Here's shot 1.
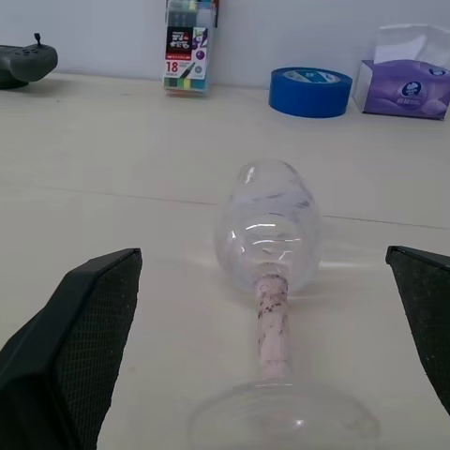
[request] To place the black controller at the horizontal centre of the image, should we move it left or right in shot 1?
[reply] right
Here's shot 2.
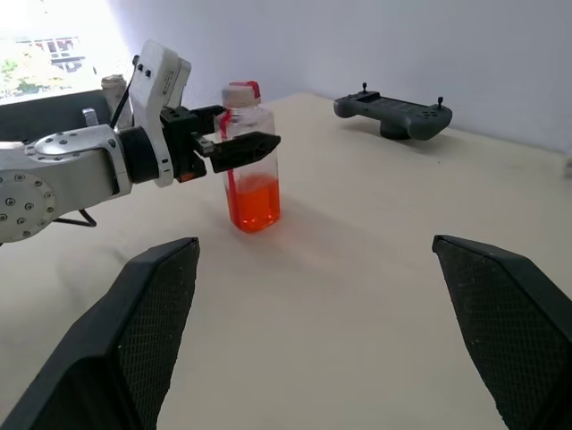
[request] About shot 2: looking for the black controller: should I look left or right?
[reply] right
